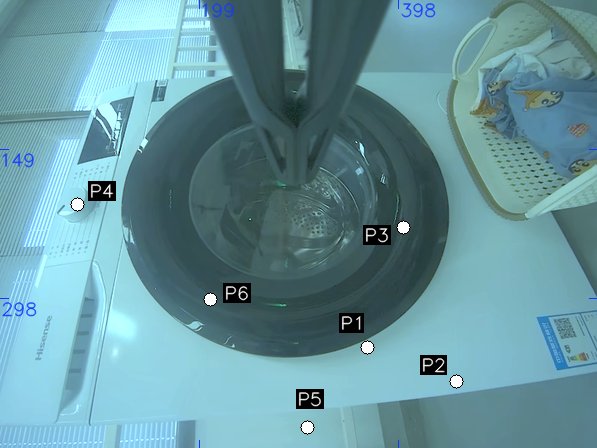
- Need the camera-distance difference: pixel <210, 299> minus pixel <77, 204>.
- approx. -6.7 centimetres
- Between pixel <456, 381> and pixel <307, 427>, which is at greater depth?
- pixel <307, 427>
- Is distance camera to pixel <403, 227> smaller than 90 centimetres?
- yes
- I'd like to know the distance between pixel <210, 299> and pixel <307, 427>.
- approx. 80.9 centimetres
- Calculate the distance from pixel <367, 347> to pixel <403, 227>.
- approx. 16.9 centimetres
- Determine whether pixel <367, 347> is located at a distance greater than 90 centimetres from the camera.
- no
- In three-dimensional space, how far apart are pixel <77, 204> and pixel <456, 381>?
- approx. 56.0 centimetres
